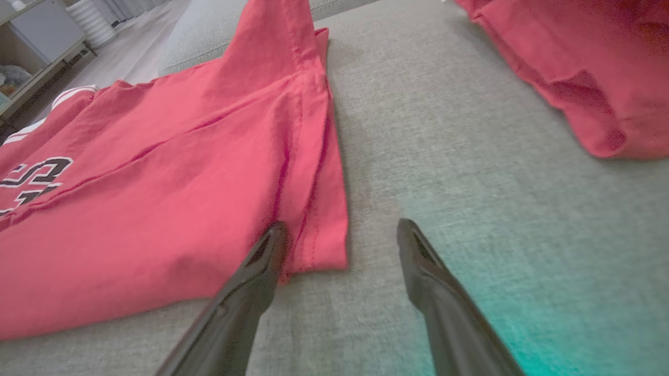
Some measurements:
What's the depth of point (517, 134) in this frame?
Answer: Approx. 11.3 centimetres
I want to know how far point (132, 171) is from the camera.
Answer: Approx. 15.1 centimetres
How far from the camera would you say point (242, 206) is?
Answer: Approx. 10.8 centimetres
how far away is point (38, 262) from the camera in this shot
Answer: Approx. 12.8 centimetres
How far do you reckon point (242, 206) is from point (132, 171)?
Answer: Approx. 8.8 centimetres
